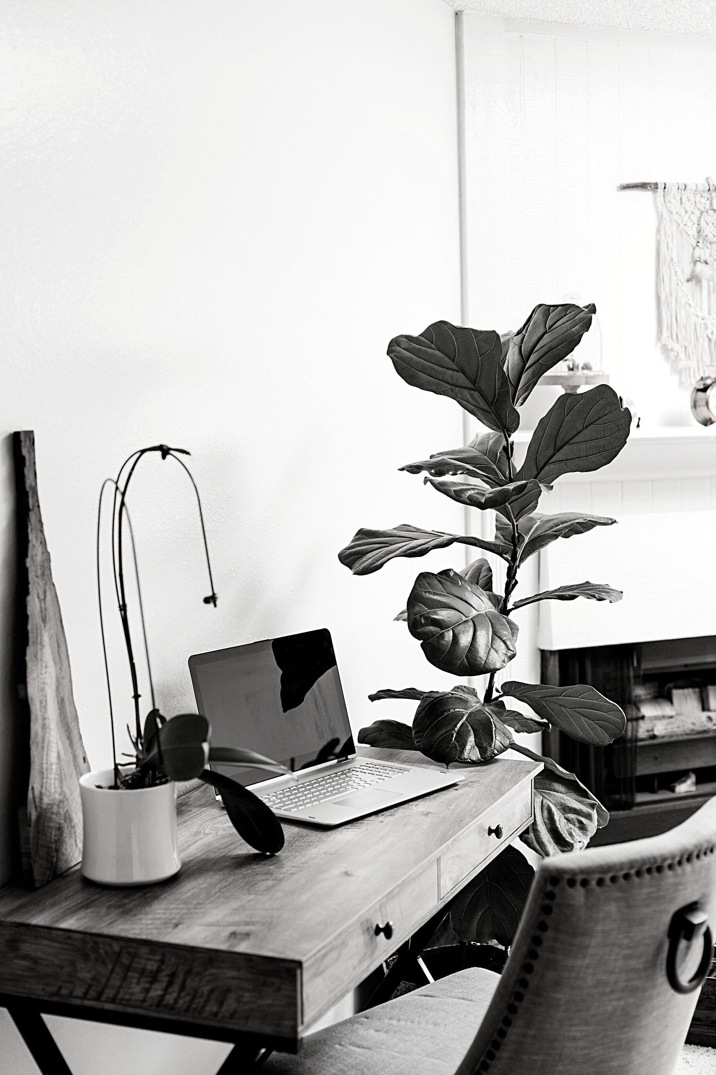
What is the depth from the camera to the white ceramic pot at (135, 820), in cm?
130.9
